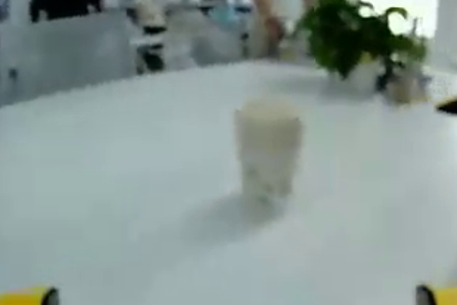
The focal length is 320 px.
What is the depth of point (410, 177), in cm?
41.1
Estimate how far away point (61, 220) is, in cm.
32.6
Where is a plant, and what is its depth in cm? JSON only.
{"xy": [350, 34], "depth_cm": 73.0}
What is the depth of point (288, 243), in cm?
29.8
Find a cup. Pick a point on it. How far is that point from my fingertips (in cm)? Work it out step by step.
Where the fingertips would meet: at (223, 279), depth ≈ 12.4 cm
Cup: at (267, 123), depth ≈ 28.9 cm
Forward = object depth − fingertip depth = 28.9 − 12.4 = 16.5 cm
Right of the fingertips ≈ 3.8 cm
Down from the fingertips ≈ -8.3 cm
Total distance = √(forward² + right² + down²) = √(16.5² + 3.8² + (-8.3)²) = 18.9 cm
